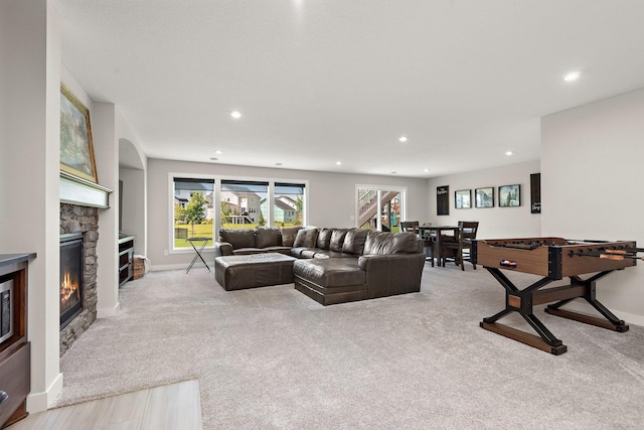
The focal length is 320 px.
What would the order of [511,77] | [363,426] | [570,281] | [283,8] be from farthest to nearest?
[570,281], [511,77], [283,8], [363,426]

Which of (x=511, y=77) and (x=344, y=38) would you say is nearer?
(x=344, y=38)

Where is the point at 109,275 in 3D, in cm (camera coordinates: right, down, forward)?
(-232, 66, 343)

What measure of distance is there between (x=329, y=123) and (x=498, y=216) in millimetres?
5638

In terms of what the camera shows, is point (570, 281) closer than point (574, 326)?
No

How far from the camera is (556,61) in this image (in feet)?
8.29

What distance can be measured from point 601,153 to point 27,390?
508 centimetres

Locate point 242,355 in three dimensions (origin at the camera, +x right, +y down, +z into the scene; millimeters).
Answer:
(-611, 1076, 2408)

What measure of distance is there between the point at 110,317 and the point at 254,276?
182 cm

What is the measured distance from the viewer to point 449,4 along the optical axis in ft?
6.06

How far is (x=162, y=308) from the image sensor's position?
3676mm

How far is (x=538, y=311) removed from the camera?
352cm

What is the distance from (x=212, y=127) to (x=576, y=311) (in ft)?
16.1

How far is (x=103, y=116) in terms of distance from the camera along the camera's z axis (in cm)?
338

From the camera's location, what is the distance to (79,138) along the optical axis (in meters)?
2.94

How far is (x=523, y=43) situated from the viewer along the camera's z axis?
2250 mm

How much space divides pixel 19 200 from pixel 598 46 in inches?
153

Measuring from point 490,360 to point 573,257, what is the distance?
1.10 m

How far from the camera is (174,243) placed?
6.84 metres

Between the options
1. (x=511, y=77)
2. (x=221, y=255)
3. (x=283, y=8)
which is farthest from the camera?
(x=221, y=255)

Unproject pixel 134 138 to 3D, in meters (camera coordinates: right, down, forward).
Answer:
(-2.73, -1.11, 4.58)

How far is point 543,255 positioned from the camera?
250cm

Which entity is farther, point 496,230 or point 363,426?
point 496,230
